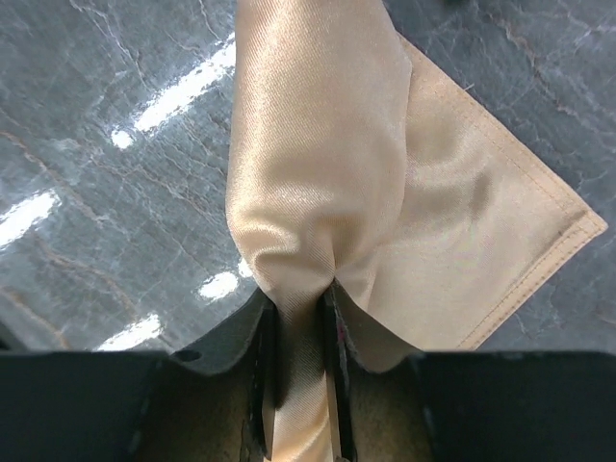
**Quick sanity check: pixel (391,253) more than 10 in out from the camera?**
No.

**Is pixel (241,410) or pixel (488,319) the nearer one?**
pixel (241,410)

**the depth at pixel (410,16) (inches)? Number only.**
5.0

**Camera-to-pixel (588,407) range (inches)? Number only.**
1.2

**How far is pixel (291,74) from where the picture was taken (inches)? Number only.**
4.1

**What is the distance between the camera and pixel (350,192) (inches)? Number only.**
4.8

